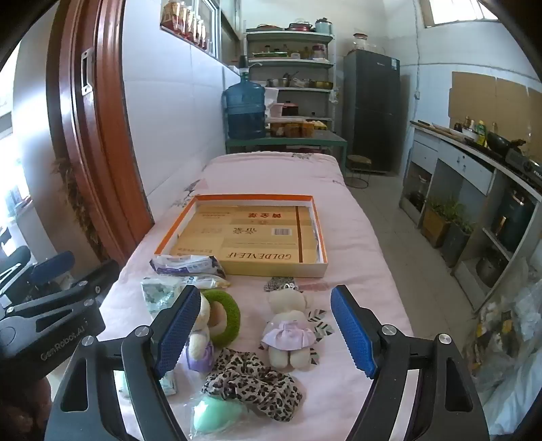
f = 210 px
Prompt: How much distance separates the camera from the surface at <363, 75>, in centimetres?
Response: 157.0 centimetres

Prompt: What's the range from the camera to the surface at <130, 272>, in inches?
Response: 13.5 inches

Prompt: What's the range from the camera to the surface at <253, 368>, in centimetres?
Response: 18.7 centimetres

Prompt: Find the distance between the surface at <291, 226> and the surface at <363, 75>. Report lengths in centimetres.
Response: 221.1 centimetres

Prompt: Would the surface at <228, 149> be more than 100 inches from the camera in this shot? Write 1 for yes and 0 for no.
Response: 0

